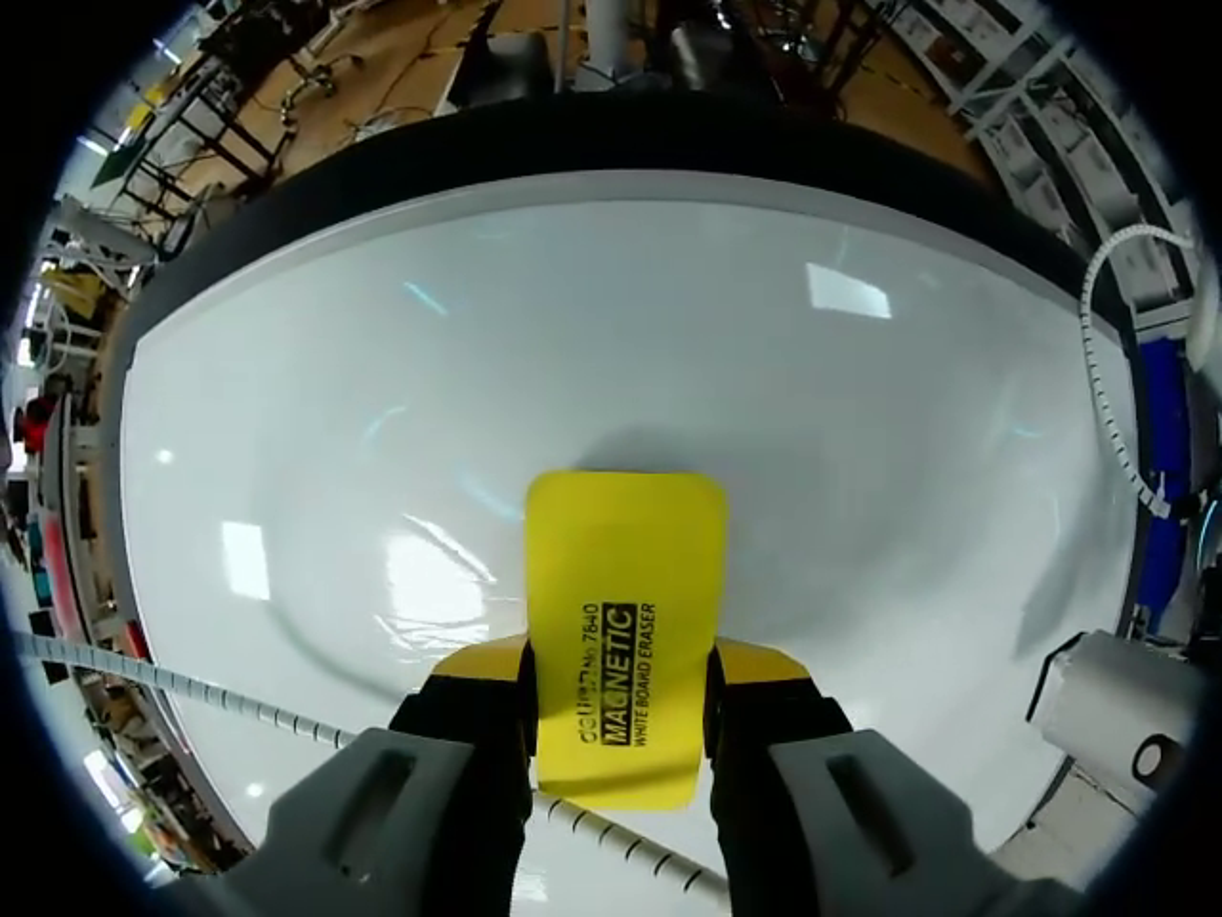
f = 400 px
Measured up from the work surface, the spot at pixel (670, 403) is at 0 cm.
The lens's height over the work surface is 12 cm.
